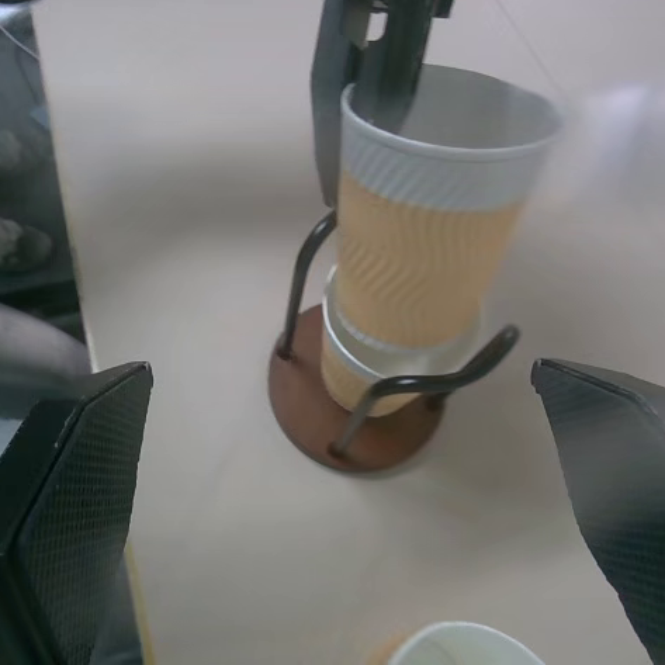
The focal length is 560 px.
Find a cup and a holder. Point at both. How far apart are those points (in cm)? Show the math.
Cup: at (433, 194), depth ~ 15.8 cm
Holder: at (346, 440), depth ~ 29.3 cm
Gap in the image plane ~ 9.8 cm
Depth gap = 29.3 - 15.8 = 13.5 cm
Total distance = sqrt(gap in the image plane**2 + depth gap**2) = sqrt(9.8**2 + 13.5**2) = 16.7 cm
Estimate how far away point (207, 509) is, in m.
0.290
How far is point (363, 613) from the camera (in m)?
0.275
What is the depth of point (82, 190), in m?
0.370
